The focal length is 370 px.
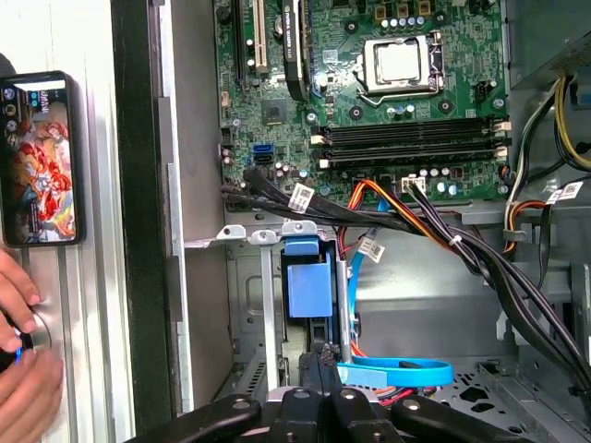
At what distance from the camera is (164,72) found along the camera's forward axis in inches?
6.82

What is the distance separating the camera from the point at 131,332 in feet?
0.559

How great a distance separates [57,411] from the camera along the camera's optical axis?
14.20 inches

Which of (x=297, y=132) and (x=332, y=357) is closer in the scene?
(x=332, y=357)

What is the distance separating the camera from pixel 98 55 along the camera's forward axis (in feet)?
1.160

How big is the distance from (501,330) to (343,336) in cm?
14.8

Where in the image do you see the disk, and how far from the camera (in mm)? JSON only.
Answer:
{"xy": [308, 286], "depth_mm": 179}

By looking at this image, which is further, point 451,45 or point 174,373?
point 451,45

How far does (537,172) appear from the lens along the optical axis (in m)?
0.308

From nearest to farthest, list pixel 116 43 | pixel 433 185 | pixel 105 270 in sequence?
pixel 116 43 < pixel 433 185 < pixel 105 270

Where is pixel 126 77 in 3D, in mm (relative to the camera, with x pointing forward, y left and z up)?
(168, 78, 69)

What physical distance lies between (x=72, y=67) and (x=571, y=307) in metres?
0.506

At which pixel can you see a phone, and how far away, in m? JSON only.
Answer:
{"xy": [42, 156], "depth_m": 0.346}

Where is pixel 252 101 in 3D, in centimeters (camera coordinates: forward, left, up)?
(32.1, 3.8, 10.9)

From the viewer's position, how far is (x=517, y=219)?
28.4 cm

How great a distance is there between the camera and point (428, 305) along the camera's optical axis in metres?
0.328

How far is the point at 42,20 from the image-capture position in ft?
1.177

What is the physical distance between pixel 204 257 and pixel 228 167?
8.9 cm

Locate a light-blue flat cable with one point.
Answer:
[397, 373]

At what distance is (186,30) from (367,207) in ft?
0.614
